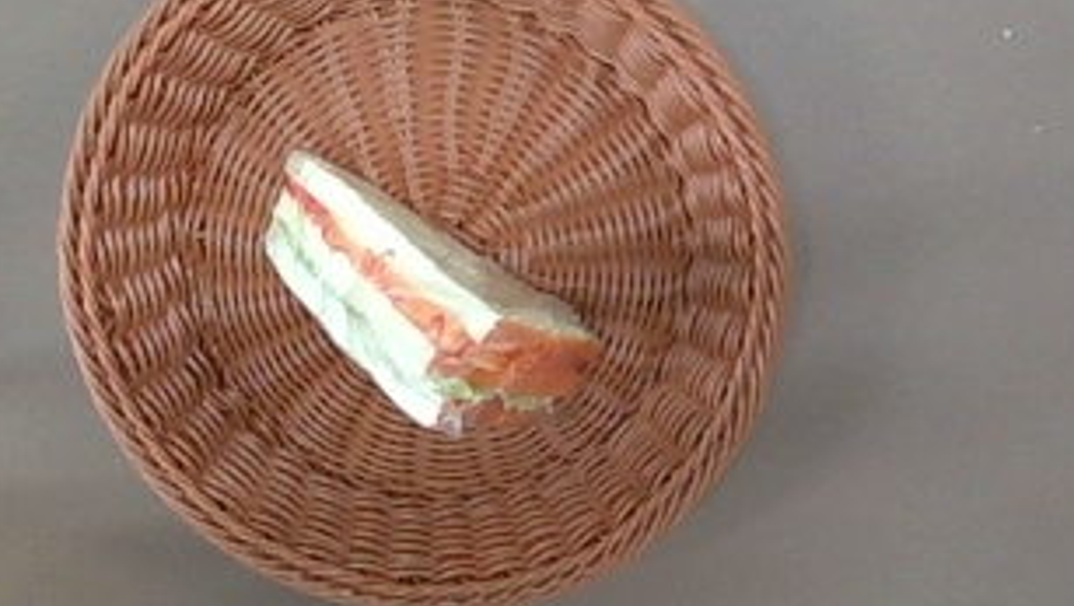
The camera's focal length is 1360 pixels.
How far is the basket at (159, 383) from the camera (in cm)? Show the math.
Actual span ≈ 29.3 cm
Edge pixels: (61, 253), (788, 253)
Span in the image = 788 - 61 = 727 px
Distance = focal length × actual span / span in the image = 1360 × 29.3 / 727 = 54.8 cm
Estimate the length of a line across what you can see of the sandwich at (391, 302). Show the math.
Actual span ≈ 13.8 cm
Edge pixels: (269, 227), (555, 403)
Span in the image = √((555 - 269)² + (403 - 227)²) = 336 px
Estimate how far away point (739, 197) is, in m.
0.54
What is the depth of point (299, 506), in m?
0.60
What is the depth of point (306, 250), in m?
0.54
